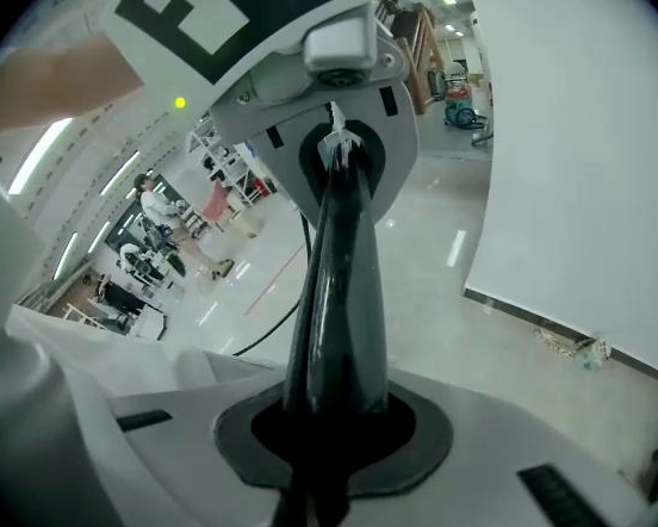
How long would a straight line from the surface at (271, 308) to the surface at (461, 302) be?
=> ~134.1 centimetres
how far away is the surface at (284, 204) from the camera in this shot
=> ~261.4 centimetres
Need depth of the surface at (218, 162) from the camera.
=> ~264.7 centimetres
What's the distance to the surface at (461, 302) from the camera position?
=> ~82.1 centimetres
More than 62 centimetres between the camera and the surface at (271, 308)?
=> yep
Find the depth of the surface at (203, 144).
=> ~234.8 centimetres
